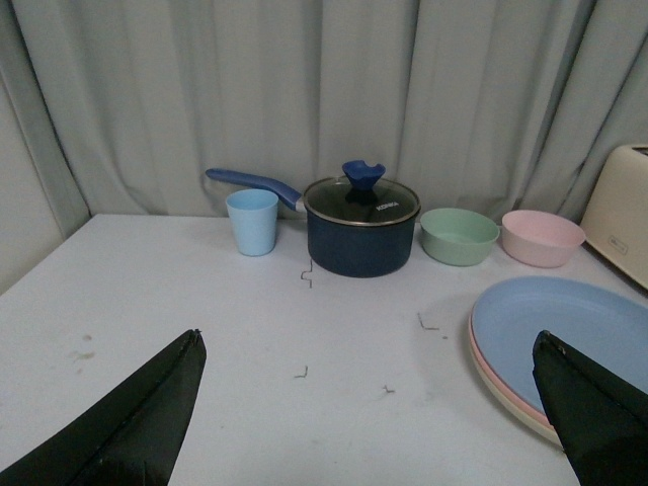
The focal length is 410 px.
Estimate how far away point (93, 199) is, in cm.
70.0
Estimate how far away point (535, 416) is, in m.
0.338
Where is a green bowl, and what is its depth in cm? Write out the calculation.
Location: (458, 248)
Endpoints: (422, 234), (495, 240)
Apparent size = sqrt((495 - 422)^2 + (240 - 234)^2) = 73 px
True size: about 10.9 cm
Distance from the camera = focal length * true size / apparent size = 410 * 10.9 / 73 = 61.2 cm
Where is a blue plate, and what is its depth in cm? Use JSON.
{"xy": [603, 324], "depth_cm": 47.0}
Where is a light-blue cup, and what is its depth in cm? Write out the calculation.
Location: (255, 223)
Endpoints: (252, 189), (252, 255)
Apparent size = 255 - 189 = 66 px
True size: about 10.3 cm
Distance from the camera = focal length * true size / apparent size = 410 * 10.3 / 66 = 64.0 cm
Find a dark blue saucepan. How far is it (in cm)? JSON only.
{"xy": [383, 208], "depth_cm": 55.3}
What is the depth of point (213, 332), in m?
0.478
